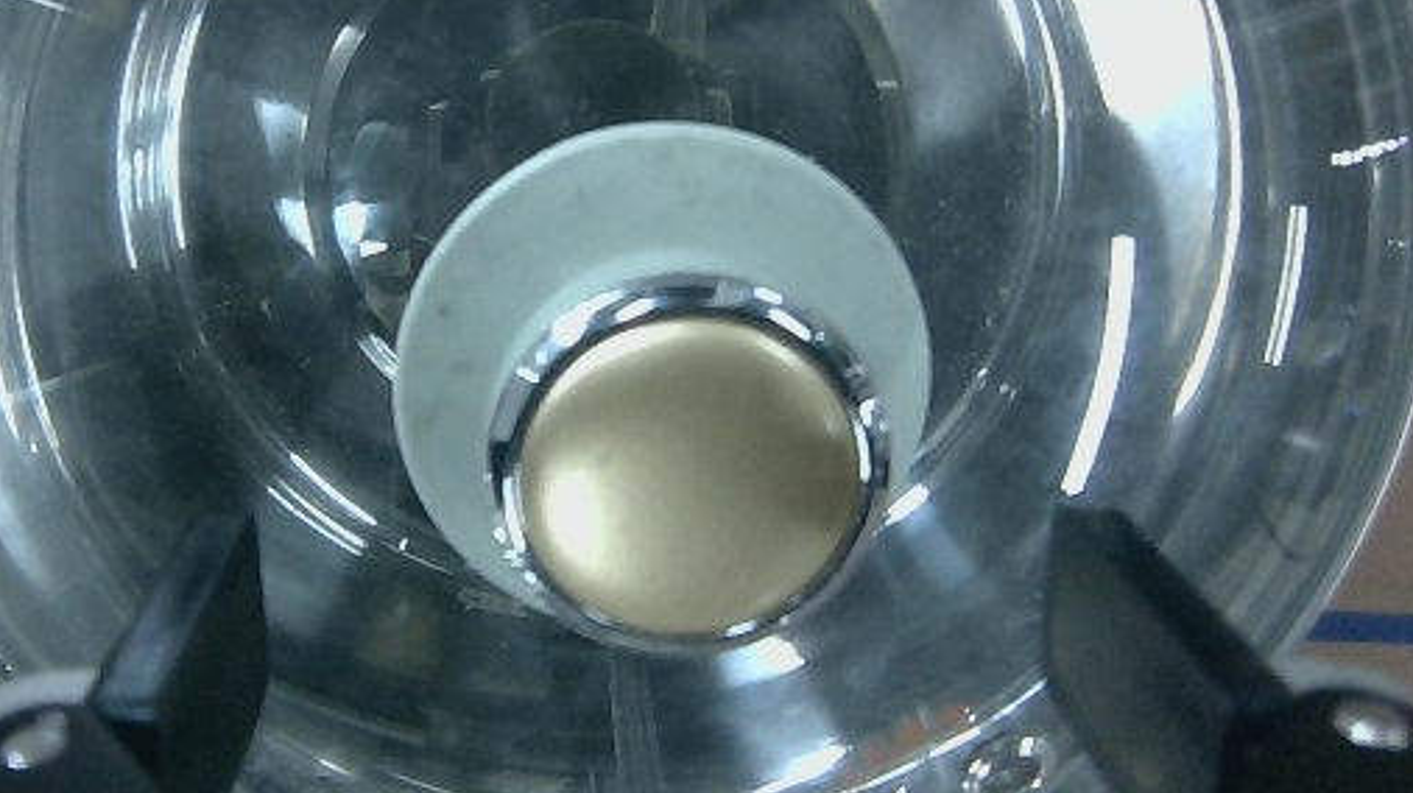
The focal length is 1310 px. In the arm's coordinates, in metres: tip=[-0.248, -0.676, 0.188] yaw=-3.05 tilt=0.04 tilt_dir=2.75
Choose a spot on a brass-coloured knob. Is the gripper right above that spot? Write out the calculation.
Brass-coloured knob: pixel (688, 476)
Where the gripper would land: (650, 549)
Gap right in the image ≈ 0.002 m
Gap up in the image ≈ 0.016 m
Image right, in the arm's axes = (cos(yaw), sin(yaw)) = (cos(-3.05), sin(-3.05)) = (-0.996, -0.091)
Image up, in the arm's axes = (-sin(yaw), cos(yaw)) = (0.091, -0.996)
Move = gap right × image right + gap up × image up = 0.002 × (-0.996, -0.091) + 0.016 × (0.091, -0.996) = (-0.001, -0.016) m
Goal = tip + move = (-0.248, -0.676) + (-0.001, -0.016) = (-0.249, -0.692) m
Length of the move = √((-0.001)² + (-0.016)²) = 0.016 m
Lined up (within 0.02 m)? 0.016 < 0.02, so yes
